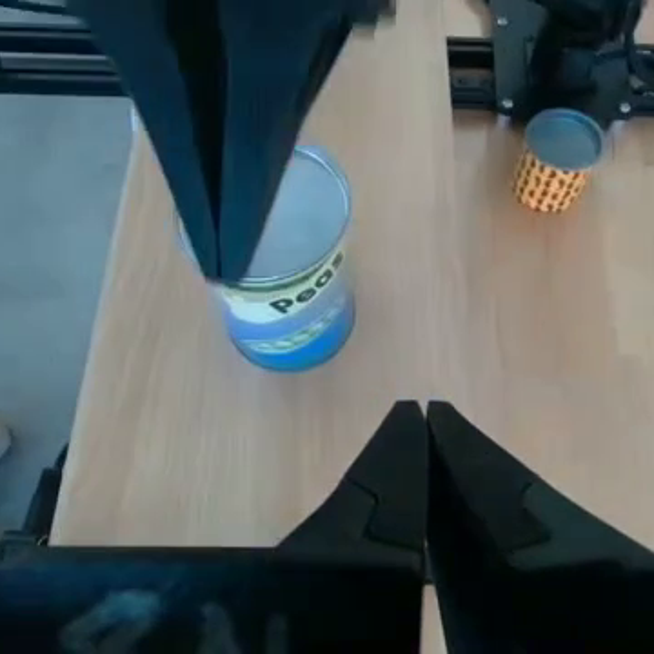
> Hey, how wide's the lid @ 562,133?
0.064 metres
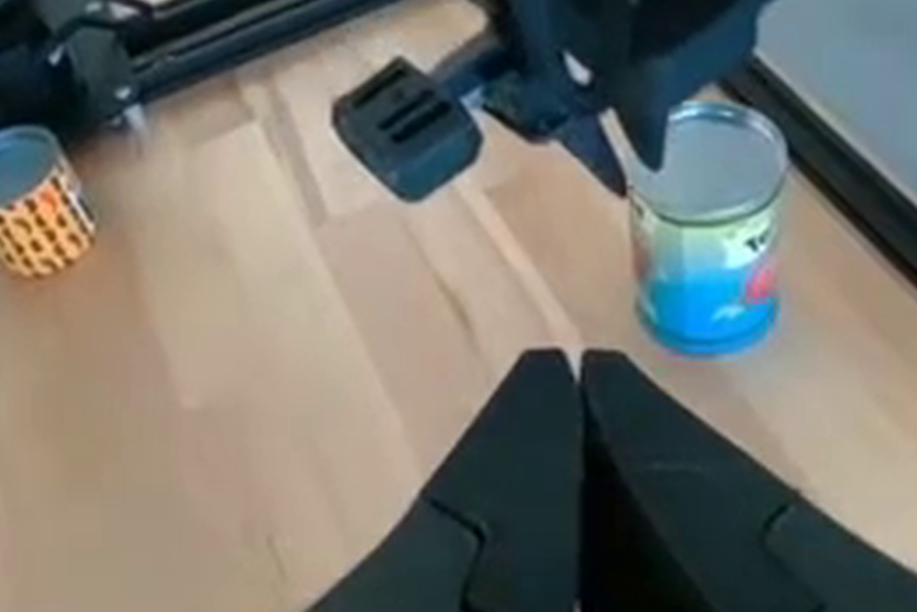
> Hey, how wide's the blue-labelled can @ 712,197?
0.059 metres
